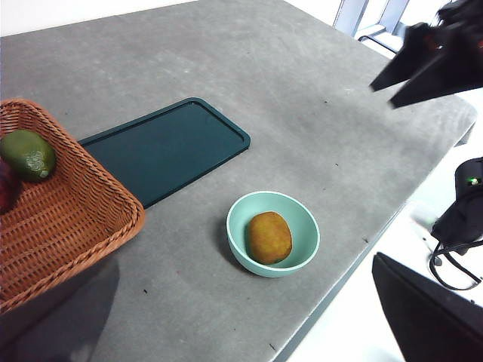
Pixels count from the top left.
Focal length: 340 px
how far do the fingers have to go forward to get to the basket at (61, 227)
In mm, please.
273 mm

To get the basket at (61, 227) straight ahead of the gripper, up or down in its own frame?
down

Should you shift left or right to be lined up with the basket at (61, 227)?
left

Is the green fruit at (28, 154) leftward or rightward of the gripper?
left

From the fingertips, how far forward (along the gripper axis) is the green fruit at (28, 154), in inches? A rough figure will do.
12 in

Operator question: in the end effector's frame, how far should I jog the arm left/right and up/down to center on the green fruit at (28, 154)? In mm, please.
271 mm to the left and 47 mm down

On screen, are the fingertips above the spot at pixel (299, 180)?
no

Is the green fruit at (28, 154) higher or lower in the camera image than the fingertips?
higher

